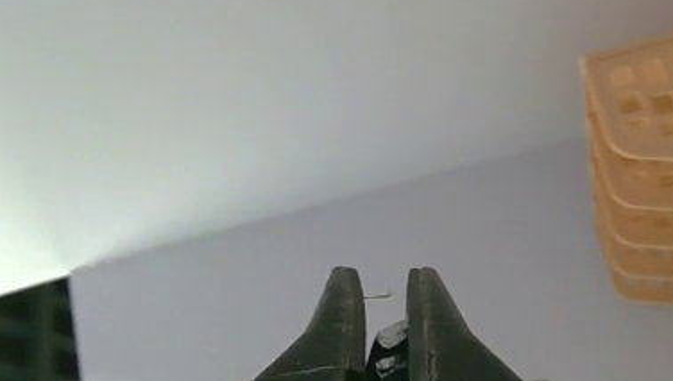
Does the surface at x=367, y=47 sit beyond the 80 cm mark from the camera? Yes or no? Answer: No.
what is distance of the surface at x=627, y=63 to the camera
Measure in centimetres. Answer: 52.2 cm.
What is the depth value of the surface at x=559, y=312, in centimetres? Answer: 81.3 cm.
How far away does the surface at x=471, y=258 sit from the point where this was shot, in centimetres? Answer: 85.9 cm.
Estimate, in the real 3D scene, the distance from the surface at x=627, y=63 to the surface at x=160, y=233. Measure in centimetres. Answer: 55.9 cm.
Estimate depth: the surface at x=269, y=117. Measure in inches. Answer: 27.2 in.
